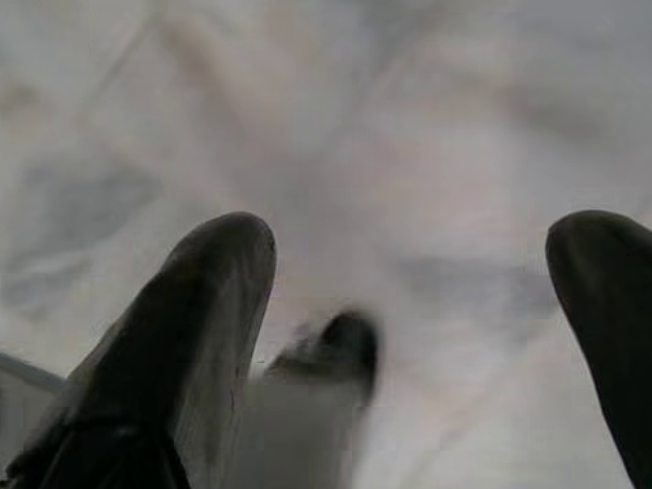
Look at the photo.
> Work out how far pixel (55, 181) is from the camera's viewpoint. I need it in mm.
780 mm
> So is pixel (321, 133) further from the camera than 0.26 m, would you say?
yes
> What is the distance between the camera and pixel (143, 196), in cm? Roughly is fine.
69 cm
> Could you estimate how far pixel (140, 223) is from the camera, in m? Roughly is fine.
0.69 m
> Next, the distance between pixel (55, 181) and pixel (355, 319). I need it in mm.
471 mm
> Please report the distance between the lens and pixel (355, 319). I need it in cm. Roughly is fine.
62 cm
